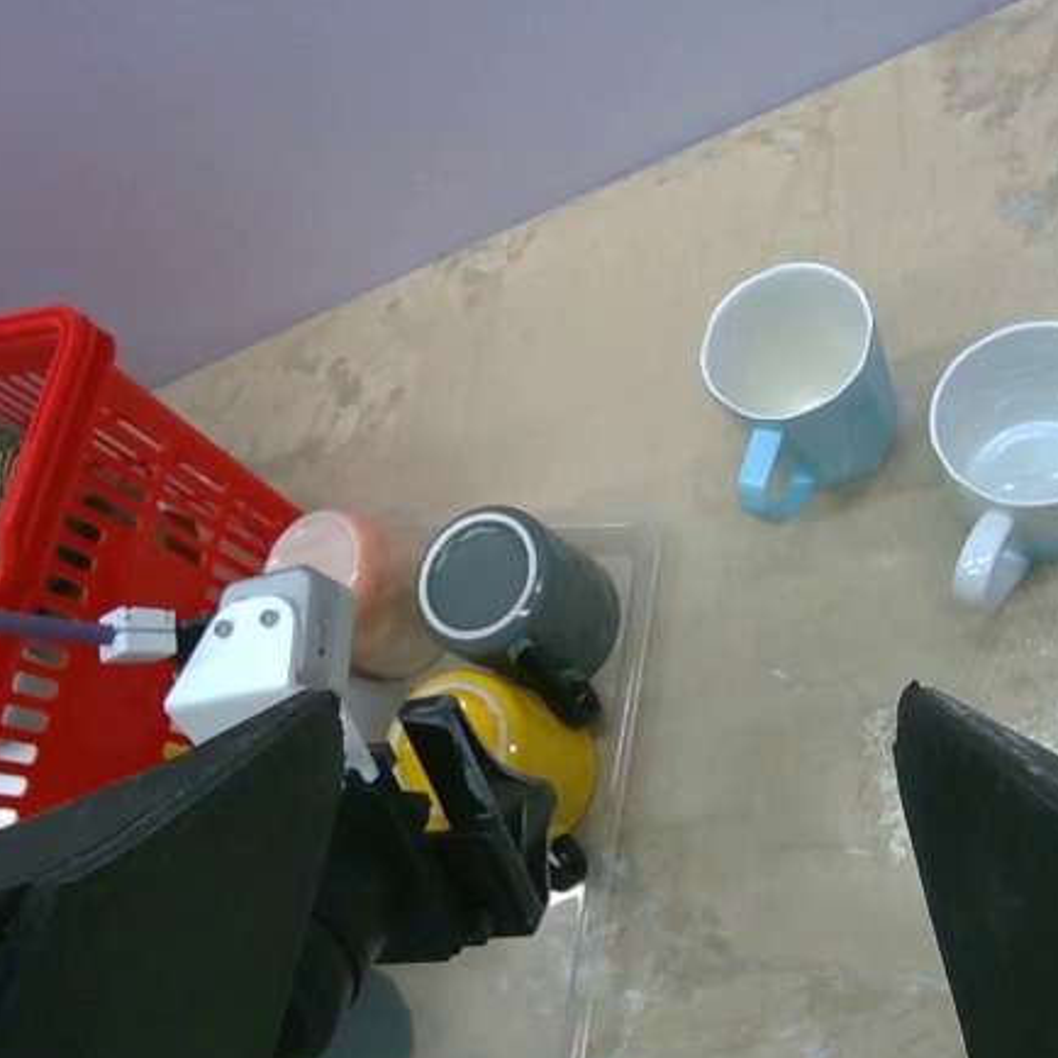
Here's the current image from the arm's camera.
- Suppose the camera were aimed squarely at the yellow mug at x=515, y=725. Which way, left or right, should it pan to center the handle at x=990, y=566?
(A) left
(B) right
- B
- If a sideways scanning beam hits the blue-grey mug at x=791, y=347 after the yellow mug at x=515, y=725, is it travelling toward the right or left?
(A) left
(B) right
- B
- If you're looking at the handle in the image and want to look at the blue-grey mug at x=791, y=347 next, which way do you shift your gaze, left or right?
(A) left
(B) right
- A
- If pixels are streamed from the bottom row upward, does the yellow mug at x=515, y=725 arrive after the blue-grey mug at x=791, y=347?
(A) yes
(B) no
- B
